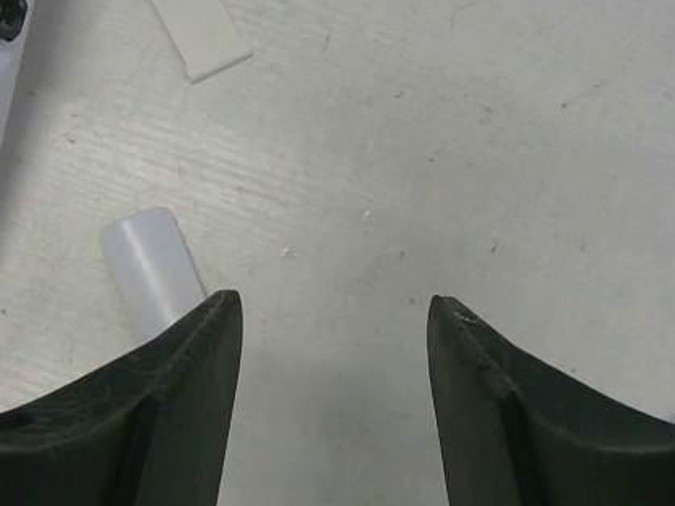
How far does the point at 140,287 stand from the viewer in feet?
0.766

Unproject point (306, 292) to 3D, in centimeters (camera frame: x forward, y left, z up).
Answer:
(24.2, 1.1, -1.5)

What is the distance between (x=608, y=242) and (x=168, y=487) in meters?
0.221

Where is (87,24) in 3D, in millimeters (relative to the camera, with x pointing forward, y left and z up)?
(237, 95, 86)

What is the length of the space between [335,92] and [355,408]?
12.2cm

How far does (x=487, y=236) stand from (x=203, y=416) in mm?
168

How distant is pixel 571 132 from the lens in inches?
10.29

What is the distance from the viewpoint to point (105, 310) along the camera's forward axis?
231mm

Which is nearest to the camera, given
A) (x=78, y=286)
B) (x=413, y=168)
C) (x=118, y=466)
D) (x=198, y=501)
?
(x=118, y=466)

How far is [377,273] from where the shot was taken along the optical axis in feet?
0.807

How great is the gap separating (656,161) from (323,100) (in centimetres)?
14.4

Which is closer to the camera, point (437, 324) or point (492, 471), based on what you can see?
point (492, 471)

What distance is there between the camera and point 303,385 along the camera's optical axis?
23.9 cm

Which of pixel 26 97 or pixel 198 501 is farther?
pixel 26 97

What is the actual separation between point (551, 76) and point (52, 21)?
0.200m

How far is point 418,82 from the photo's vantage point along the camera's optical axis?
9.99 inches

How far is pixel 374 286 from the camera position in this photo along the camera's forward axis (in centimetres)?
24.6

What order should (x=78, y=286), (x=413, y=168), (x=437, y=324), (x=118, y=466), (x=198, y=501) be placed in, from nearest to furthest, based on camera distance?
(x=118, y=466) < (x=198, y=501) < (x=437, y=324) < (x=78, y=286) < (x=413, y=168)

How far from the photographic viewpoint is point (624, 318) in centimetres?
25.9

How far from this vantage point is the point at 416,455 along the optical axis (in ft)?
0.798

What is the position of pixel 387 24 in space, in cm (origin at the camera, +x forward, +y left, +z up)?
(25.4, -2.0, 9.3)

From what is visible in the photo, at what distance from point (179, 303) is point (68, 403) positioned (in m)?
0.153

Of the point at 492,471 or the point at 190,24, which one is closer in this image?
the point at 492,471
